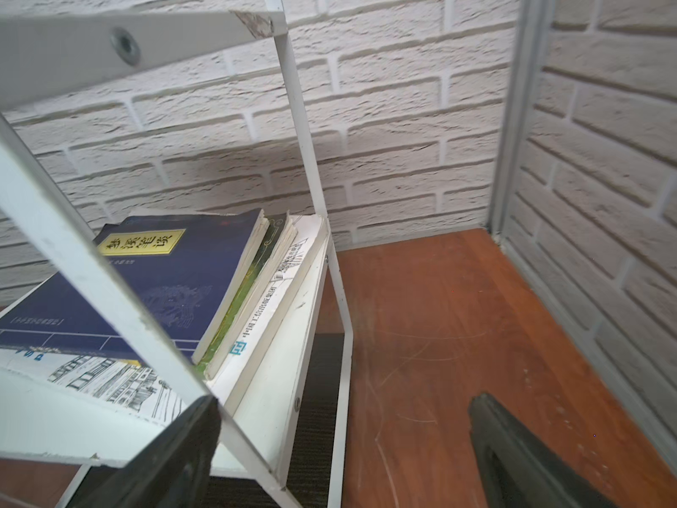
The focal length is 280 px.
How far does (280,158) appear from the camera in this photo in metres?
0.487

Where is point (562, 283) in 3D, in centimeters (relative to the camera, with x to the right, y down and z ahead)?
(33.1, 4.0, 40.8)

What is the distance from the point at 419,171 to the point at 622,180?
278mm

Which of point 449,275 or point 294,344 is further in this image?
point 449,275

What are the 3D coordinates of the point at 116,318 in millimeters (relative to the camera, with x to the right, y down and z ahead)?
(-69, 19, 91)

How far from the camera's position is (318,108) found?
1.464 ft

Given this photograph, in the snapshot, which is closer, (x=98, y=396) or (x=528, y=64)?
(x=98, y=396)

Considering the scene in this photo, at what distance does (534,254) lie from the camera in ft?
1.513

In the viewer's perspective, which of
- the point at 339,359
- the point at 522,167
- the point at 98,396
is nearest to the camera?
the point at 98,396

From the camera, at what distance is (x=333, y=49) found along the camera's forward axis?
16.06 inches

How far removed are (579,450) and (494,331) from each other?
138 millimetres

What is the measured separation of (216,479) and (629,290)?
494 millimetres

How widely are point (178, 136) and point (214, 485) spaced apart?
451 mm

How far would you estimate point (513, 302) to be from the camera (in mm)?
409

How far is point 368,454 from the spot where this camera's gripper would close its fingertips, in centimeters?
25.8

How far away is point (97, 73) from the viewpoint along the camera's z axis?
2.92 inches

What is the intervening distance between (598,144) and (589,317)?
0.206 meters

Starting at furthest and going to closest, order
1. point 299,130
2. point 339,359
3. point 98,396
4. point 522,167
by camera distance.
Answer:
point 522,167 > point 339,359 > point 299,130 > point 98,396

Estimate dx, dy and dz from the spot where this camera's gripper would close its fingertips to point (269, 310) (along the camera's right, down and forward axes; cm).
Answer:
(-5.4, -1.2, 11.5)

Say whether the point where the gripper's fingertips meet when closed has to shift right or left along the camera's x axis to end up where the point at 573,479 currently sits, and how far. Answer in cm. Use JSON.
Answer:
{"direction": "right", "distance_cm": 4.5}

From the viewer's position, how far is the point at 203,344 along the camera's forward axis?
0.177 metres

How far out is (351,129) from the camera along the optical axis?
46.7cm

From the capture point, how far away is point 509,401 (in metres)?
0.312

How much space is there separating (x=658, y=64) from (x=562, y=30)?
0.139 meters

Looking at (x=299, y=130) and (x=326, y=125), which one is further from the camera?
(x=326, y=125)

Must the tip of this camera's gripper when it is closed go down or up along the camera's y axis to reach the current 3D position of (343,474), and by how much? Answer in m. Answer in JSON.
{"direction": "down", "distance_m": 0.162}

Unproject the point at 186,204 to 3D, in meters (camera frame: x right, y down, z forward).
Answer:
(-0.275, -0.084, 0.527)
